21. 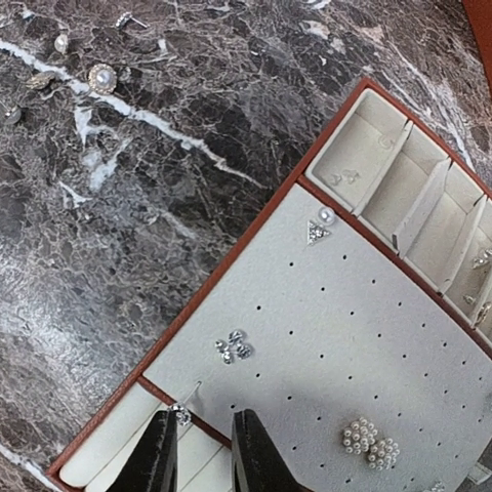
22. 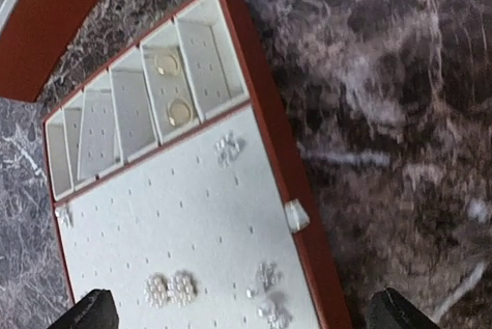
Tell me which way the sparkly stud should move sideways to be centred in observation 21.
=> Right
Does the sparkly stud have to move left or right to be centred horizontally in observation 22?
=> Right
